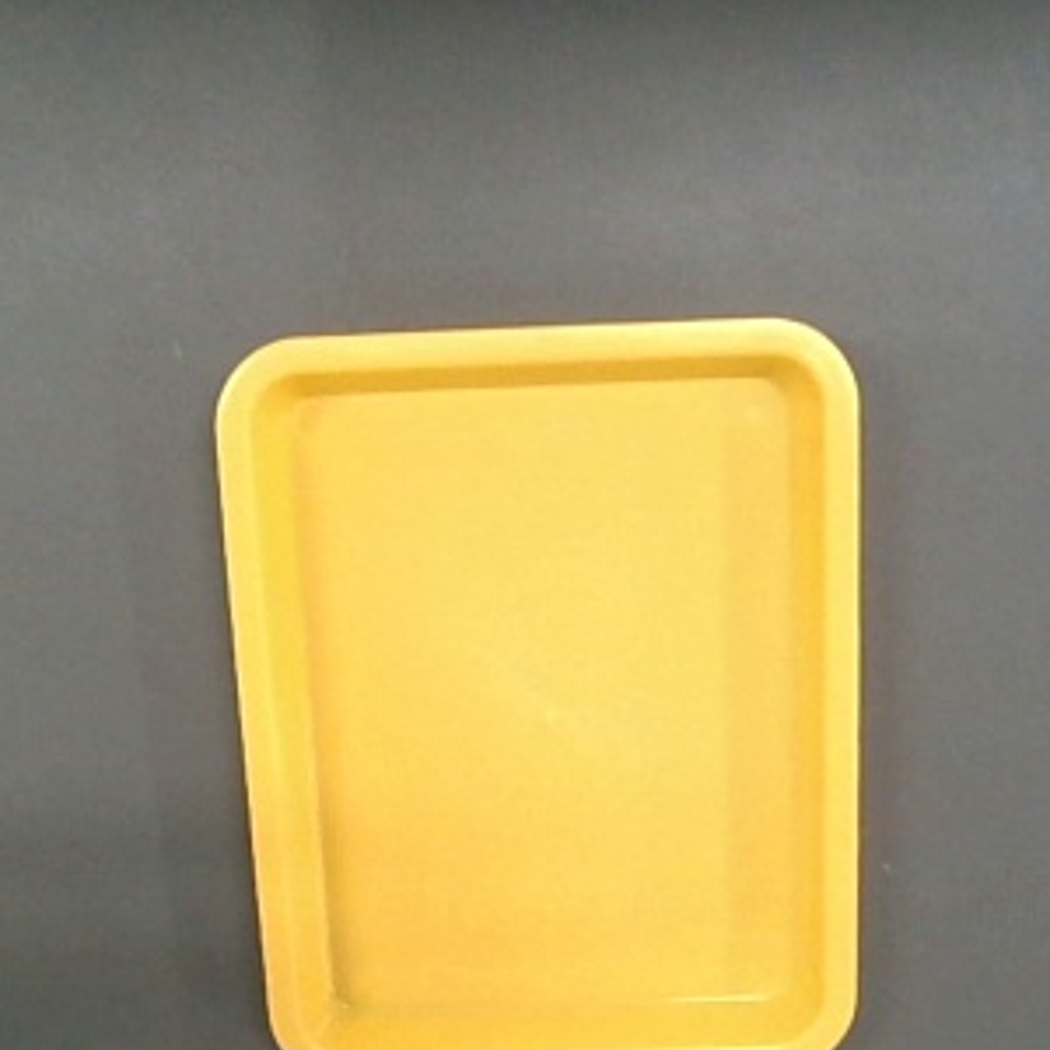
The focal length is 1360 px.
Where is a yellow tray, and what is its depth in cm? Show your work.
Location: (544, 565)
Edge pixels: (243, 717), (855, 692)
Span in pixels = sqrt((855 - 243)^2 + (717 - 692)^2) = 613 px
True span: about 26.4 cm
Depth = focal length * true span / span in pixels = 1360 * 26.4 / 613 = 58.6 cm
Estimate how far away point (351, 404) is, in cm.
58.3
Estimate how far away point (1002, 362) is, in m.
0.58
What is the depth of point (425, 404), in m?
0.58
